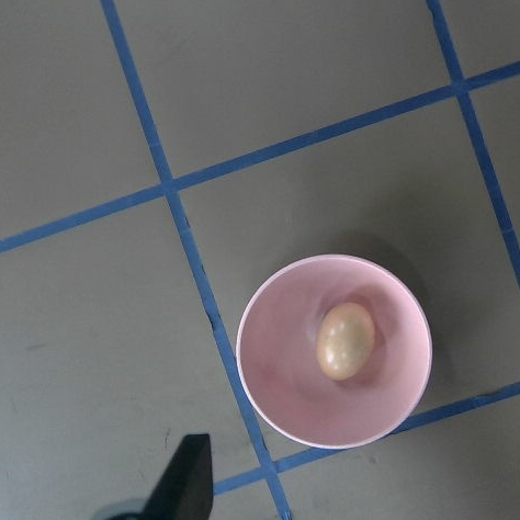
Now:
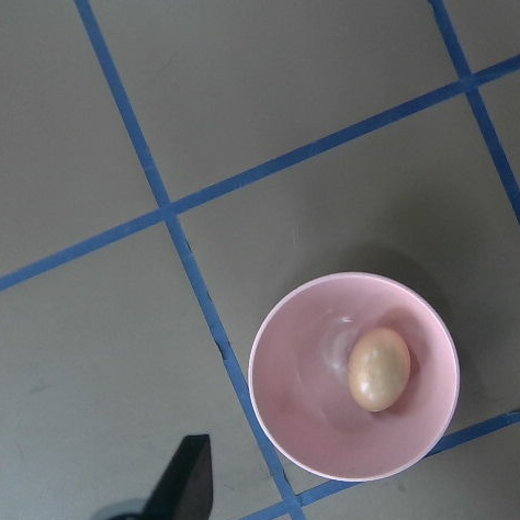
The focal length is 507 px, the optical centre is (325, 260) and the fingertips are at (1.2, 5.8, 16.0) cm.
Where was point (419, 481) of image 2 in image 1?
[389, 455]
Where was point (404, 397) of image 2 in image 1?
[368, 369]
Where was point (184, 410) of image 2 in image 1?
[173, 376]
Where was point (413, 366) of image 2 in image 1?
[377, 340]
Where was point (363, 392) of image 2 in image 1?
[329, 362]
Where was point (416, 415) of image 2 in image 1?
[385, 389]
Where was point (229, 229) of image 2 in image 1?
[226, 208]
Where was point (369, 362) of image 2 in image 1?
[336, 334]
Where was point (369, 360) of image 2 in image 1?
[336, 333]
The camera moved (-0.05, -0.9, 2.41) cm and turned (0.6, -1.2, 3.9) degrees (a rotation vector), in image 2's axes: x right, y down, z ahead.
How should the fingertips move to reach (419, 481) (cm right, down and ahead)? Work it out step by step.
Same point in image 1: (389, 455)
Lens distortion: small
With the camera's turn undone = (389, 455) rotated by (-0.6, 1.2, -3.9) degrees = (414, 457)
Shift in y = 457 − 481 = -24 px
Pixels from centre = 457 − 260 = 197 px
Depth = (focal length × move down − pixels from centre × move ahead) / shift = (507 × (-0.9) − 197 × 2.41) / (-24) = (-456.3 − 474.77) / (-24) = -931.07 / (-24) = 38.8 cm
Right of the camera = (x − centre x) × depth / focal length = (419 − 325) × 38.8 / 507 = 7.2 cm
Down from the camera = (y − centre y) × depth / focal length = (481 − 260) × 38.8 / 507 = 16.9 cm
Offset = (right, down, depth) − fingertips = (7.2, 16.9, 38.8) − (1.2, 5.8, 16.0) = (6.0, 11.1, 22.8) cm
Would the fingertips close on that exact spot? no
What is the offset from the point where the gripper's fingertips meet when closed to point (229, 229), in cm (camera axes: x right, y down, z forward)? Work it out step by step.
Same point in image 1: (226, 208)
Lens distortion: small
With the camera's turn undone = (226, 208) rotated by (-0.6, 1.2, -3.9) degrees = (234, 220)
Shift in y = 220 − 229 = -9 px, too small to triangulate
Depth ≈ 37.6 cm
Right of the camera = (x − centre x) × depth / focal length = (229 − 325) × 37.6 / 507 = -7.1 cm
Down from the camera = (y − centre y) × depth / focal length = (229 − 260) × 37.6 / 507 = -2.3 cm
Offset = (right, down, depth) − fingertips = (-7.1, -2.3, 37.6) − (1.2, 5.8, 16.0) = (-8.3, -8.1, 21.6) cm
Would the fingertips close on that exact spot? no
